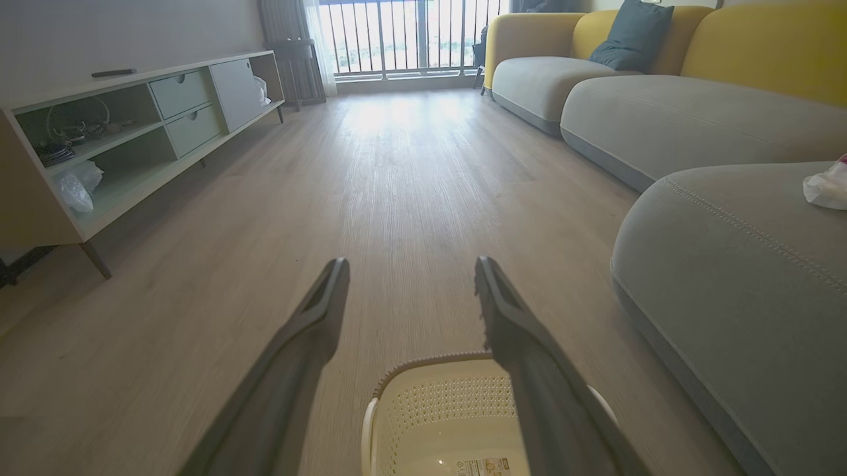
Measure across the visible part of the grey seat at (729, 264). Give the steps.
Real span ≈ 44.3 cm
Endpoints: (729, 166), (729, 447)
Span in the image = 447 − 166 = 281 px
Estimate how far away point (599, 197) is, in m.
1.26
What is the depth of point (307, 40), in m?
2.81
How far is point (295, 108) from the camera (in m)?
2.97
